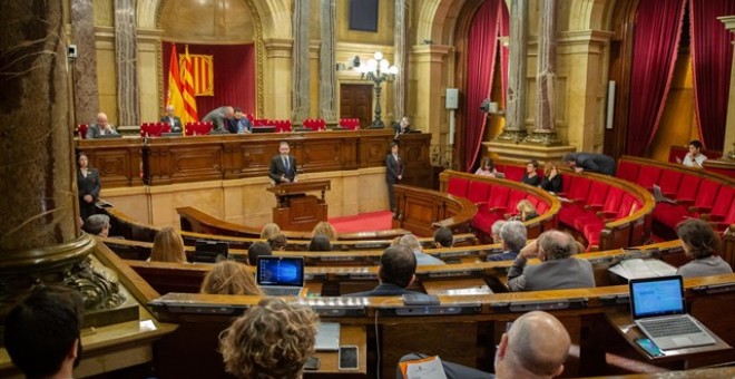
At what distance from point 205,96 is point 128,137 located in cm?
461

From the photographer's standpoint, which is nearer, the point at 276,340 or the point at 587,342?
the point at 276,340

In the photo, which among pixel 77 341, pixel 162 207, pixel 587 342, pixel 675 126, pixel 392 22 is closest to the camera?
pixel 77 341

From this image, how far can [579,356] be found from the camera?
3191 mm

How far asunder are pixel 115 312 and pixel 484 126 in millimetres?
11538

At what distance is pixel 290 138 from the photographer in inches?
413

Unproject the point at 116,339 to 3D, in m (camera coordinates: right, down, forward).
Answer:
(-0.95, 0.57, 2.60)

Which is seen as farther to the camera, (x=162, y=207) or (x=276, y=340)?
(x=162, y=207)

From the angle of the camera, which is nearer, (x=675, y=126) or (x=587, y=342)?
(x=587, y=342)

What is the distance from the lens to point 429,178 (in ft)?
40.9

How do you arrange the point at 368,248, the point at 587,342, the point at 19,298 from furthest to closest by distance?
1. the point at 368,248
2. the point at 587,342
3. the point at 19,298

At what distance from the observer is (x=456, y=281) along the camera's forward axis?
13.0ft

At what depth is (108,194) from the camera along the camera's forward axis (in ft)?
29.1

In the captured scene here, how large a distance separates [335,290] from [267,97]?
30.5ft

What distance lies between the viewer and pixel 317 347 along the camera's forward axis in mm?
2695

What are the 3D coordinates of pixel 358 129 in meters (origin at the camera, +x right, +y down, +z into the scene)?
(-0.16, -0.99, 11.46)

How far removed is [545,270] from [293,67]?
31.2 feet

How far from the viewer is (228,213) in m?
10.0

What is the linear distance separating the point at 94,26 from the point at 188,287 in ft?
24.8

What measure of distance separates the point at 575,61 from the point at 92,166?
7351 mm

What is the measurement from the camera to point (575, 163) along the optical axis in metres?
9.63

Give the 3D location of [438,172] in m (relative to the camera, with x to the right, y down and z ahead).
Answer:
(1.31, -0.32, 12.71)

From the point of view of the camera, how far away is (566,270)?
3.68m
